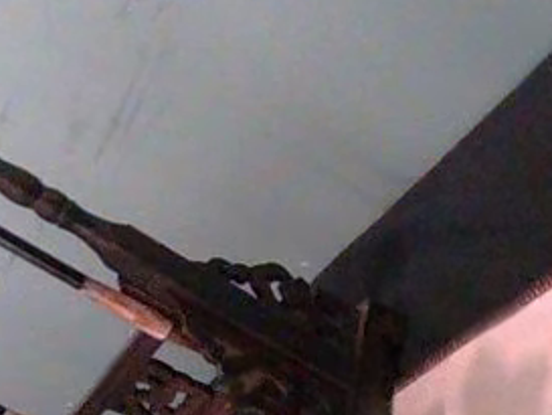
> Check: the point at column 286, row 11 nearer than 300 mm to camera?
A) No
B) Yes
A
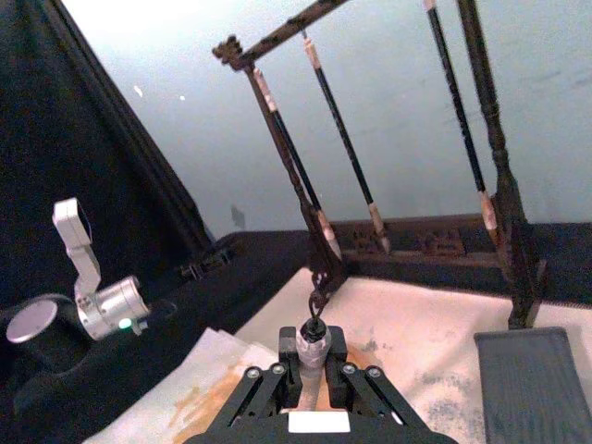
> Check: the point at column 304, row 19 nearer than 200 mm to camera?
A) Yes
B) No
B
